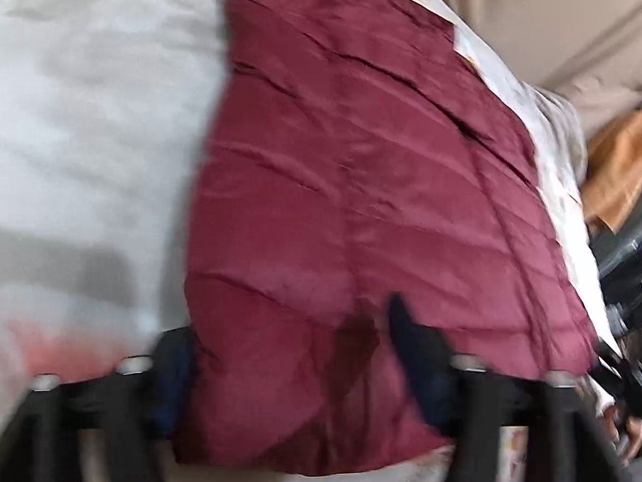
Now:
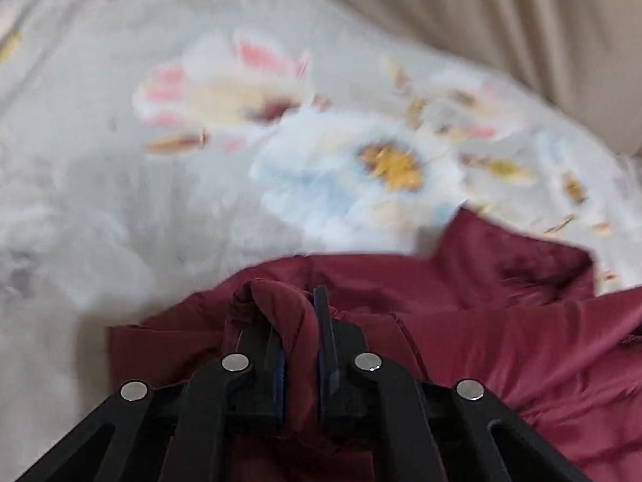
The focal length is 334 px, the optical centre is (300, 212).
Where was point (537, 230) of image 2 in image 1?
hidden
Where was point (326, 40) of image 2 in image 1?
out of view
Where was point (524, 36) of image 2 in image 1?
out of view
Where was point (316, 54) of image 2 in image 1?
out of view
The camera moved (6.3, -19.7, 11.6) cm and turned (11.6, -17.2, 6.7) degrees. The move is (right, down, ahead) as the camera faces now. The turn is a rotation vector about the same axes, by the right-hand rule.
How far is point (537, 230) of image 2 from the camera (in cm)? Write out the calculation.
Same point in image 1: hidden, so can't triangulate
Estimated depth ≈ 32.7 cm
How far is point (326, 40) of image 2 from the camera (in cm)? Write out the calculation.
Same point in image 1: out of view, so can't triangulate
Estimated depth ≈ 41.6 cm
